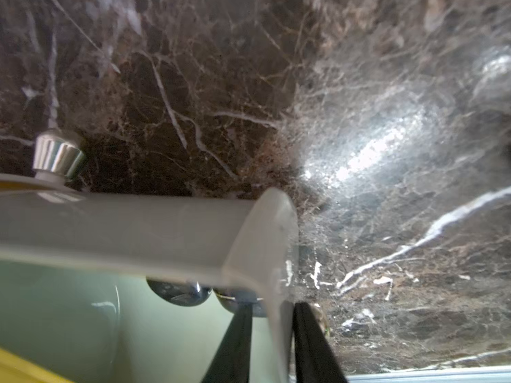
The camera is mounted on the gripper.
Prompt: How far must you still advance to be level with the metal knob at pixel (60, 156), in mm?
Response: 76 mm

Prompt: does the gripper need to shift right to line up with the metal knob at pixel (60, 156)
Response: no

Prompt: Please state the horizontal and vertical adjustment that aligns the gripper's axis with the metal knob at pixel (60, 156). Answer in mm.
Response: 135 mm to the left, then 38 mm up

